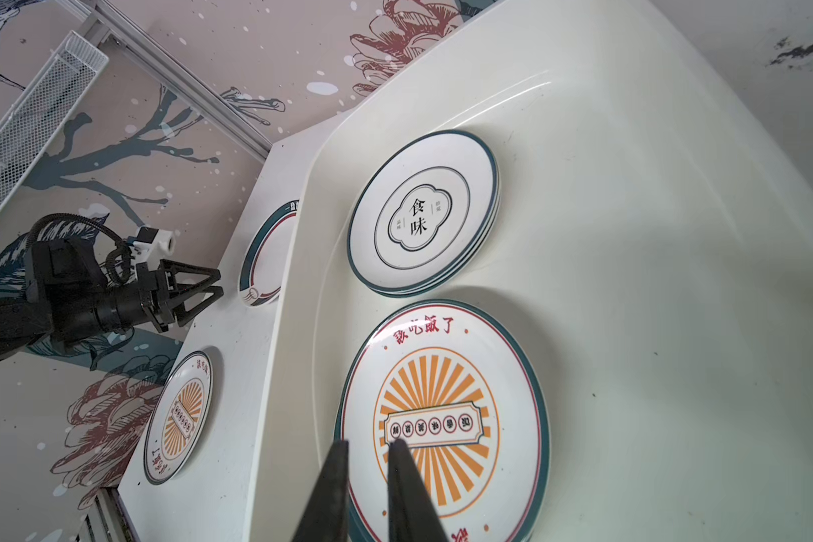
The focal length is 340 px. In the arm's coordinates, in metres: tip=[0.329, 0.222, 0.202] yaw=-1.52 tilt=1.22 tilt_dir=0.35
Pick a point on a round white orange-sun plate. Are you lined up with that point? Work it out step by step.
Round white orange-sun plate: pixel (440, 389)
Going straight down, the gripper lands at: (534, 491)
Offset right in the picture ≈ -0.055 m
Offset up in the picture ≈ 0.068 m
Picture right, in the arm's axes = (cos(yaw), sin(yaw)) = (cos(-1.52), sin(-1.52)) = (0.051, -0.999)
Picture up, in the arm's axes = (-sin(yaw), cos(yaw)) = (0.999, 0.051)
Move = offset right · picture right + offset up · picture up = -0.055 · (0.051, -0.999) + 0.068 · (0.999, 0.051) = (0.065, 0.058) m
New position = tip + move = (0.329, 0.222) + (0.065, 0.058) = (0.394, 0.280) m
Distance to move = √(0.065² + 0.058²) = 0.087 m
Lined up (within 0.02 m)? 0.087 ≥ 0.02, so no
